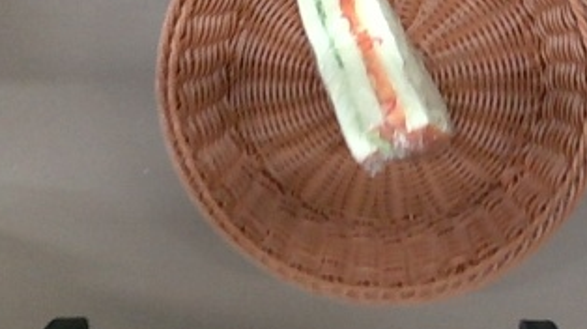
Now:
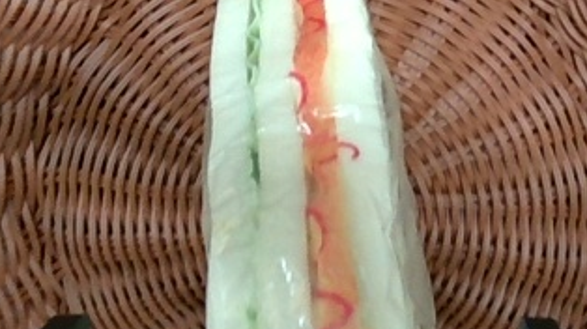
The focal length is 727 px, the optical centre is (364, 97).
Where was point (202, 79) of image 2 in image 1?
[300, 33]
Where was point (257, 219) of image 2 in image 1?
[346, 81]
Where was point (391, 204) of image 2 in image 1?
[402, 56]
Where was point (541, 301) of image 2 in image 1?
[512, 92]
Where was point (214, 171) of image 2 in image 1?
[322, 68]
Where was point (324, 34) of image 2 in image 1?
out of view
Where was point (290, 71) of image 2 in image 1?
[341, 15]
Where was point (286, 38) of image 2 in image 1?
out of view
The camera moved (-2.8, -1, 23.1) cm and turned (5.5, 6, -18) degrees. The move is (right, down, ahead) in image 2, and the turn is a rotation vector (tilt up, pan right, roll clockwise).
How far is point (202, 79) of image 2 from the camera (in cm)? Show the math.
Same point in image 1: (300, 33)
Lens distortion: small
Without the rotation = (300, 33) rotated by (-5.5, -6, 18) degrees = (236, 73)
Parallax in x = 236 - 202 = 34 px
Pixels from centre = 236 - 364 = -128 px
Depth = (focal length * move right - pixels from centre * move ahead) / parallax = (727 * (-2.8) - (-128) * 23.1) / 34 = (-2035.6 - (-2956.8)) / 34 = 921.2 / 34 = 27.1 cm
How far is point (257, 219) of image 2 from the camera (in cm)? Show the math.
Same point in image 1: (346, 81)
Lens distortion: small
Without the rotation = (346, 81) rotated by (-5.5, -6, 18) degrees = (265, 133)
Parallax in y = 133 - 219 = -86 px
Pixels from centre = 133 - 97 = 36 px
Depth = (focal length * move down - pixels from centre * move ahead) / parallax = (727 * (-1) - 36 * 23.1) / (-86) = (-727 - 831.6) / (-86) = -1558.6 / (-86) = 18.1 cm
